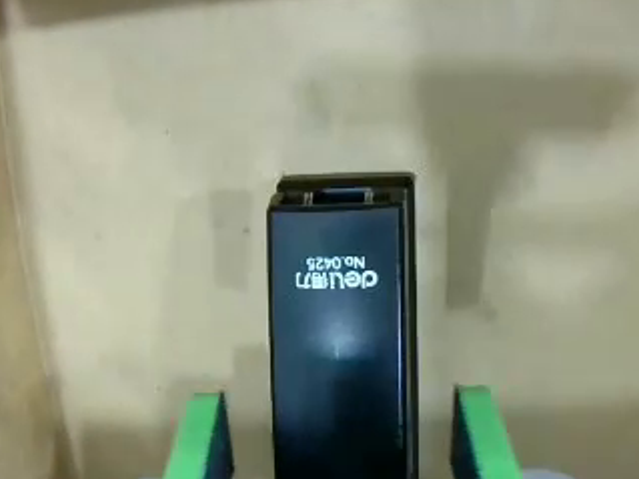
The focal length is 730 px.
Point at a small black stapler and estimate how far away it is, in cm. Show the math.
Position in the image: (341, 389)
Endpoints: (272, 422), (416, 419)
Size in the image = sqrt((416 - 272)^2 + (422 - 419)^2) = 144 px
Physical size ≈ 2.6 cm
Distance from the camera = focal length * physical size / size in the image = 730 * 2.6 / 144 = 13.2 cm
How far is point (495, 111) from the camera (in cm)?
16.9
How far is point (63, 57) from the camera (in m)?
0.175
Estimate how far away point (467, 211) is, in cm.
17.5
